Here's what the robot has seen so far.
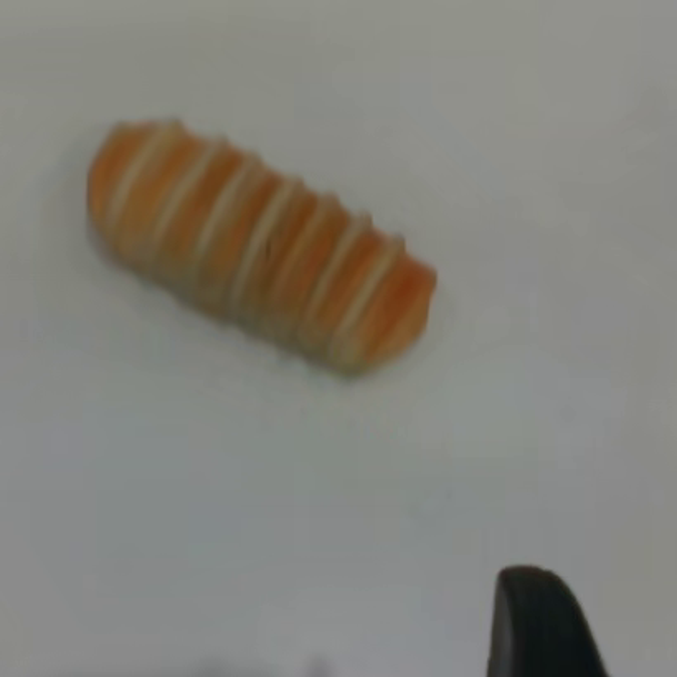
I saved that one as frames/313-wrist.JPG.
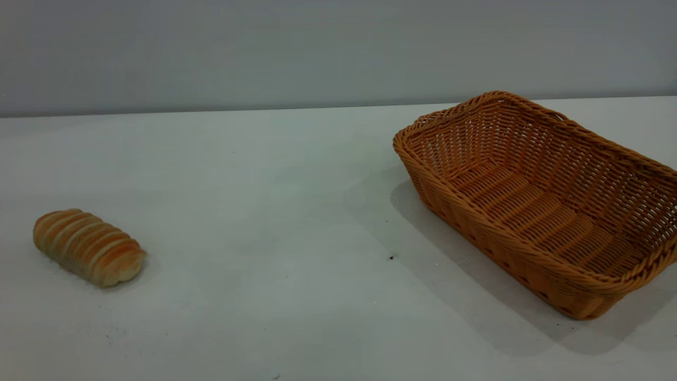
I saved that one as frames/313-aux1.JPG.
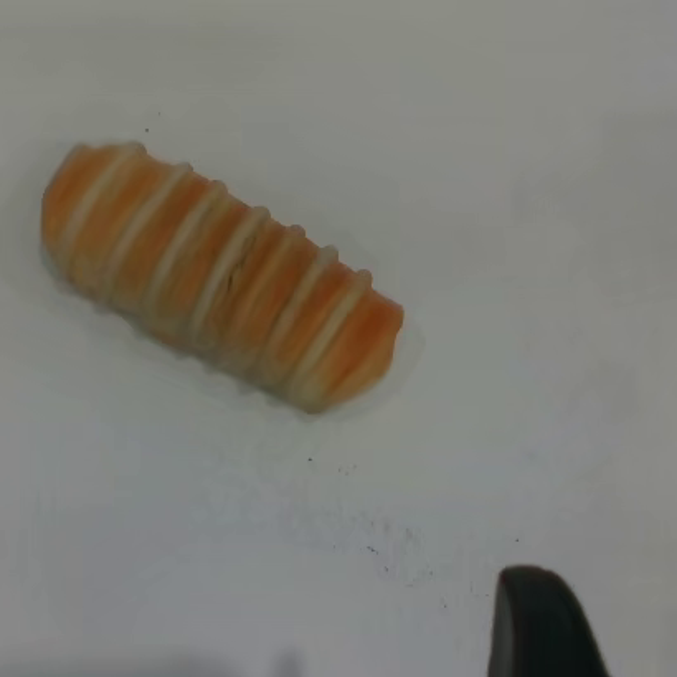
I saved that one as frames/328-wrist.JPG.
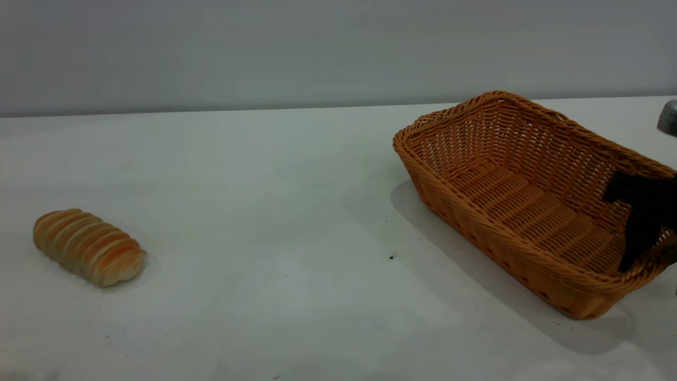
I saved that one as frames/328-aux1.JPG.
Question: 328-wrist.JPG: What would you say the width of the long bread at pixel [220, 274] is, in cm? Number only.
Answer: 5.8

